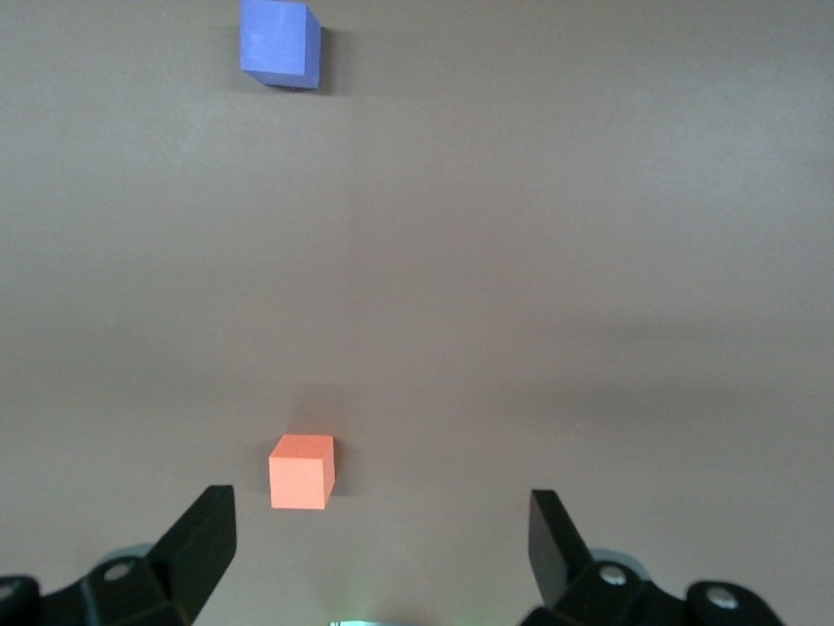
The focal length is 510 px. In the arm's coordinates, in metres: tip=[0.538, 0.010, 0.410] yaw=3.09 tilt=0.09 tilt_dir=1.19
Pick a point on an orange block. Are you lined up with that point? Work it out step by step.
Orange block: at (302, 470)
Going straight down, the gripper lands at: (417, 294)
Error right in the image ≈ -0.128 m
Error up in the image ≈ -0.187 m
Image right, in the arm's axes = (cos(yaw), sin(yaw)) = (cos(3.09), sin(3.09)) = (-0.999, 0.052)
Image up, in the arm's axes = (-sin(yaw), cos(yaw)) = (-0.052, -0.999)
Move = error right * image right + error up * image up = -0.128 * (-0.999, 0.052) + (-0.187) * (-0.052, -0.999) = (0.138, 0.180) m
Goal = tip + move = (0.538, 0.010) + (0.138, 0.180) = (0.676, 0.190) m
Distance to move = sqrt(0.138^2 + 0.180^2) = 0.227 m
Lined up (within 0.02 m)? 0.227 >= 0.02, so no
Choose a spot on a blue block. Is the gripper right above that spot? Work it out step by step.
Blue block: at (279, 31)
Going straight down, the gripper lands at: (417, 294)
Error right in the image ≈ -0.120 m
Error up in the image ≈ 0.253 m
Image right, in the arm's axes = (cos(yaw), sin(yaw)) = (cos(3.09), sin(3.09)) = (-0.999, 0.052)
Image up, in the arm's axes = (-sin(yaw), cos(yaw)) = (-0.052, -0.999)
Move = error right * image right + error up * image up = -0.120 * (-0.999, 0.052) + 0.253 * (-0.052, -0.999) = (0.107, -0.259) m
Goal = tip + move = (0.538, 0.010) + (0.107, -0.259) = (0.645, -0.249) m
Distance to move = sqrt(0.107^2 + (-0.259)^2) = 0.280 m
Lined up (within 0.02 m)? 0.280 >= 0.02, so no
